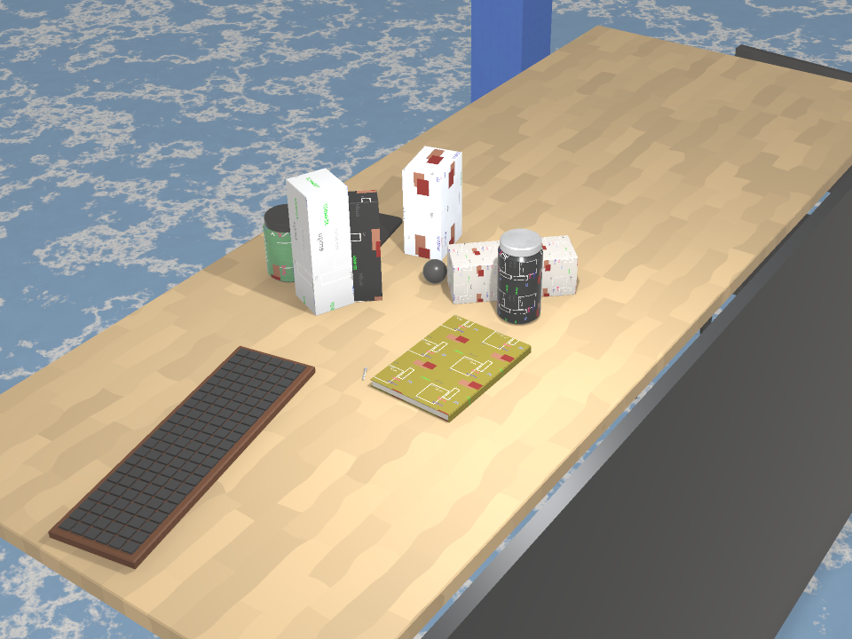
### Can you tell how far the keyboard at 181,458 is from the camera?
5.3 feet

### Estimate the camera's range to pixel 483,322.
6.2 feet

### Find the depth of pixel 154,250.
12.8 feet

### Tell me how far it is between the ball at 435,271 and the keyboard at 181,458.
1.8 feet

